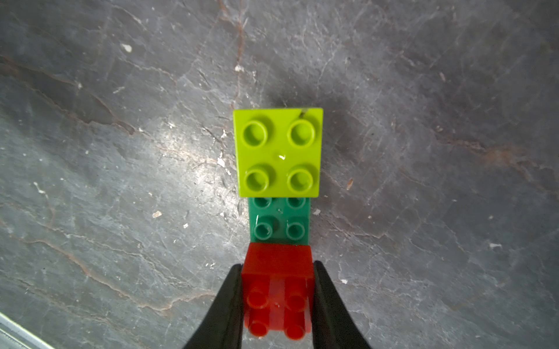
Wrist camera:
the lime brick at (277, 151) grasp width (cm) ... 3.4
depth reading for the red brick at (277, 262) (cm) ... 8.6
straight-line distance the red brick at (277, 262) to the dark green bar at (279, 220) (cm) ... 1.7
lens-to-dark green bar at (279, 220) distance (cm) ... 9.4
